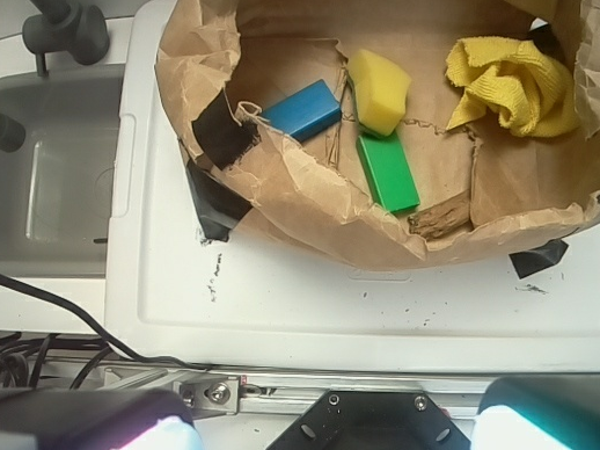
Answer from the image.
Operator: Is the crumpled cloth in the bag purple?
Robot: No, the crumpled cloth is yellow.
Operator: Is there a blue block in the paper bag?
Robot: Yes, there is.
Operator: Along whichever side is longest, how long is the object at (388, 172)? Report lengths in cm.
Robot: 5.8
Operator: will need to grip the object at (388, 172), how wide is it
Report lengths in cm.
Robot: 3.1
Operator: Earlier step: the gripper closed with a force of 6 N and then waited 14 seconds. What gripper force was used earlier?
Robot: The gripper closed with a force of 6 N.
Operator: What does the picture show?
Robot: An open brown paper bag holding blue and green blocks, a yellow sponge-like object and a yellow cloth sits on a white surface beside a grey sink.
